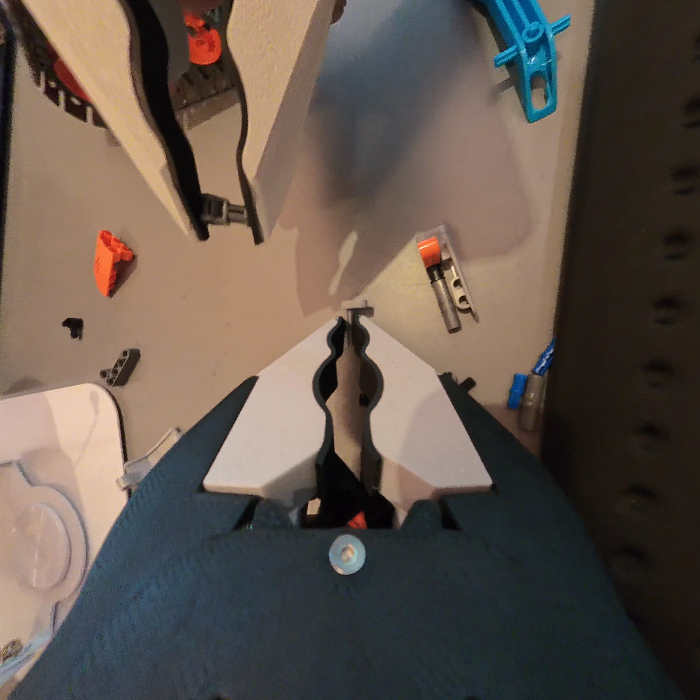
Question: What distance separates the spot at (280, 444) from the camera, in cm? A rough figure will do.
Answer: Around 7cm

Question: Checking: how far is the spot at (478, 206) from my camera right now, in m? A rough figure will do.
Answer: Around 0.14m

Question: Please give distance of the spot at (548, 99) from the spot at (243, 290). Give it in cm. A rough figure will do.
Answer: Around 18cm

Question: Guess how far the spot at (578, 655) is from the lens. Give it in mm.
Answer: Around 39mm

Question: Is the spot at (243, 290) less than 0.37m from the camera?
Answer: Yes

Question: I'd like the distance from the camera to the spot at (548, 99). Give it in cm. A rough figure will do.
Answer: Around 13cm

